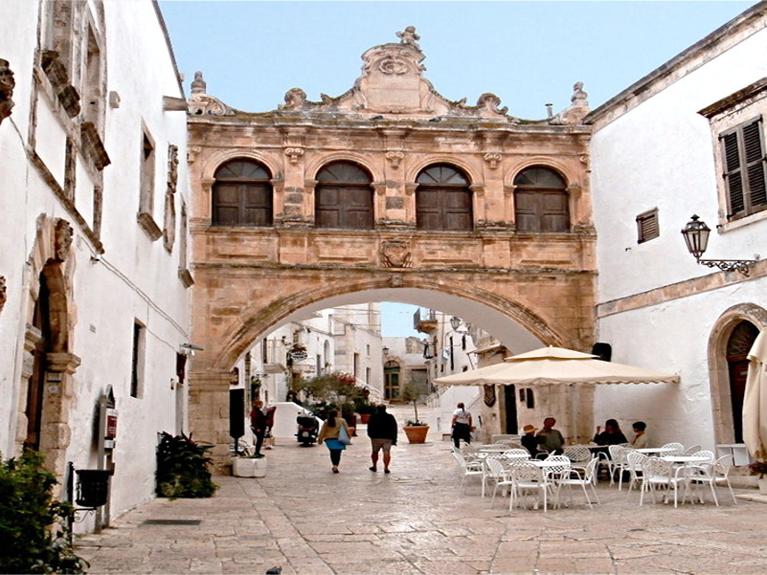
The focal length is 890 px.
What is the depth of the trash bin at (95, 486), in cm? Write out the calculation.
Edges: (93, 469), (93, 508)
Physical size ≈ 30.1 cm
Apparent size = 508 - 469 = 39 px
Distance from the camera = focal length × physical size / apparent size = 890 × 30.1 / 39 = 686.9 cm
